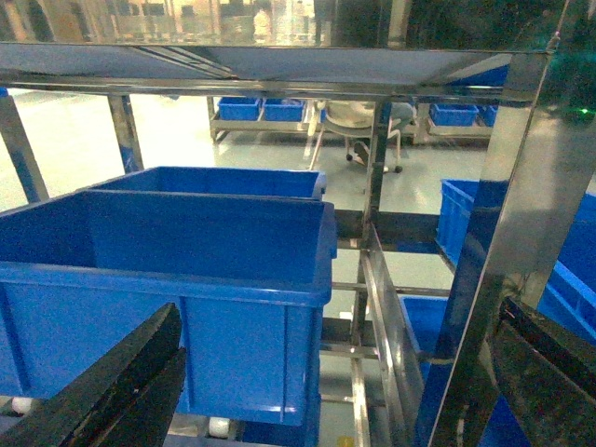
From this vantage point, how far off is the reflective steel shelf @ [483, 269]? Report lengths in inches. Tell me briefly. Around 8.4 inches.
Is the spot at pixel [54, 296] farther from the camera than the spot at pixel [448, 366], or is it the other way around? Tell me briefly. The spot at pixel [54, 296] lies farther out.
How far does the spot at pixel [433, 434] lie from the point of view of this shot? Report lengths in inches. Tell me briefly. The camera is 11.6 inches from the spot at pixel [433, 434].
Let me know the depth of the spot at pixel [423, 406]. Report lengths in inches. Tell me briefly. Somewhere near 12.5 inches.
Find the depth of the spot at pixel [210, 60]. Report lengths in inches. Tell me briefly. The spot at pixel [210, 60] sits about 10.6 inches away.
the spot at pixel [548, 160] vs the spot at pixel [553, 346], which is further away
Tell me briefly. Farther: the spot at pixel [548, 160]
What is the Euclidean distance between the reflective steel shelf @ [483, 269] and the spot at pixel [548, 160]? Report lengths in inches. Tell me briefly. I'd say 2.7 inches.
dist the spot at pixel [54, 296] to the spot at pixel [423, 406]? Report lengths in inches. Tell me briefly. My estimate is 14.2 inches.
